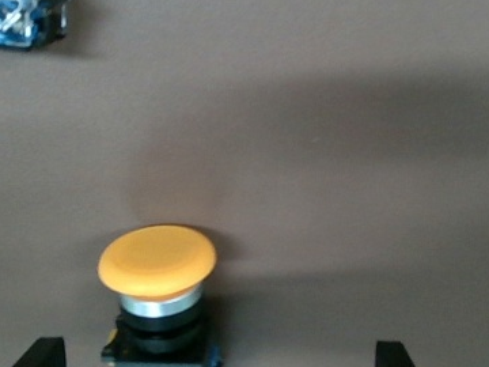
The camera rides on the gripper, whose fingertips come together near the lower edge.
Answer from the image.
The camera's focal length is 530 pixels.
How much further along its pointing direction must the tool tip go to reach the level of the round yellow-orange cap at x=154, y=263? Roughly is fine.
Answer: Close to 0.01 m.
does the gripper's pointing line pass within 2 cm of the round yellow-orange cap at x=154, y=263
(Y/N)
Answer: N
